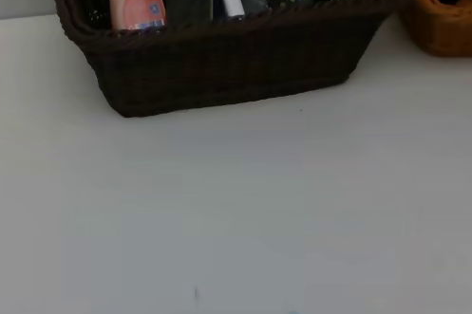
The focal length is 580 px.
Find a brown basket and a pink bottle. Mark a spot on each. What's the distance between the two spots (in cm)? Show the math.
Brown basket: at (280, 52), depth ≈ 46.6 cm
Pink bottle: at (135, 11), depth ≈ 48.0 cm
Offset in the image plane ≈ 12.4 cm
Depth offset = 48.0 - 46.6 = 1.4 cm
Distance = sqrt(offset in the image plane^2 + depth offset^2) = sqrt(12.4^2 + 1.4^2) = 12.5 cm
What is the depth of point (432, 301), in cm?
39.3
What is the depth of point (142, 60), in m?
0.446
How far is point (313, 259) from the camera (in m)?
0.412
